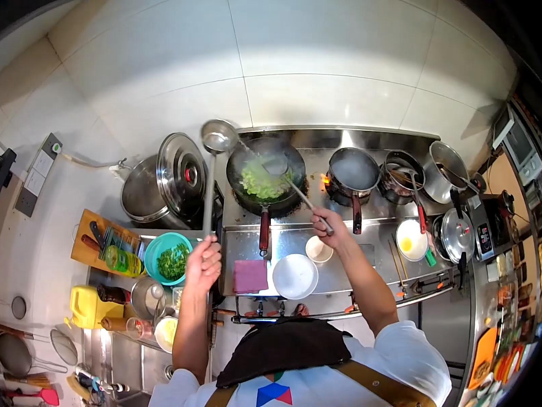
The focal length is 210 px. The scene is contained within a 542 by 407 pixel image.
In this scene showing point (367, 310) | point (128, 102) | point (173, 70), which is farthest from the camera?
point (128, 102)

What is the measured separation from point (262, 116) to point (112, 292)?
3.327ft

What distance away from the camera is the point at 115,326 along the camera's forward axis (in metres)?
0.60

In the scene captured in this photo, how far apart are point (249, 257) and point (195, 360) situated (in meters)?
0.54

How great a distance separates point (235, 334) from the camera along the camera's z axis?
1.38 m

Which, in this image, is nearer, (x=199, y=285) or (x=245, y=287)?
(x=199, y=285)

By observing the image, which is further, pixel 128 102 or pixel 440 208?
pixel 440 208

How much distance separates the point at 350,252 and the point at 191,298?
15.60 inches

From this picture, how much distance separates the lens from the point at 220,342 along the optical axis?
1379mm

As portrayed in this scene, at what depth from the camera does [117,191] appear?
944 mm

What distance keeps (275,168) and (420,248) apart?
763 mm

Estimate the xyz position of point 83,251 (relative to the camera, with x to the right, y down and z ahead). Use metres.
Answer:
(-0.741, 0.194, 0.565)

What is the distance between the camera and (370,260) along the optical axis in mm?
812

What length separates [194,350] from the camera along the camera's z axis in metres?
0.37

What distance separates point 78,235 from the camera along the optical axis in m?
0.55

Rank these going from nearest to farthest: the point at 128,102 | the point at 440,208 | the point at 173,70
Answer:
the point at 173,70 < the point at 128,102 < the point at 440,208

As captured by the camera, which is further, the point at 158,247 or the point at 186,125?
the point at 186,125

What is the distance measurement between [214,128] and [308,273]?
0.68 m

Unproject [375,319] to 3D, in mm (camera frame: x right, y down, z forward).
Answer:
(259, 274, 397)

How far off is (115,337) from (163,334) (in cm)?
40.6

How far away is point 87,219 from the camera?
60.6 centimetres

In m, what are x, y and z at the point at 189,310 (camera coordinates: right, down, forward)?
(-0.178, 0.243, 0.401)

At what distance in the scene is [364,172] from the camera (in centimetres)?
87.6
